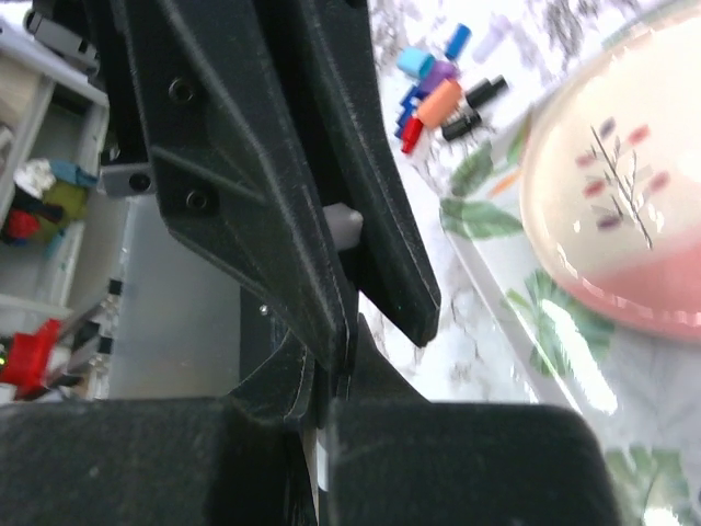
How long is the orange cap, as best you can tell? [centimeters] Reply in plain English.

The longest measurement of the orange cap is around 4.4 centimetres.

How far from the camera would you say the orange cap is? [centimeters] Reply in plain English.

The range from the camera to the orange cap is 38.2 centimetres.

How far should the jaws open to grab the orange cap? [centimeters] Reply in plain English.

The orange cap is approximately 2.4 centimetres in width.

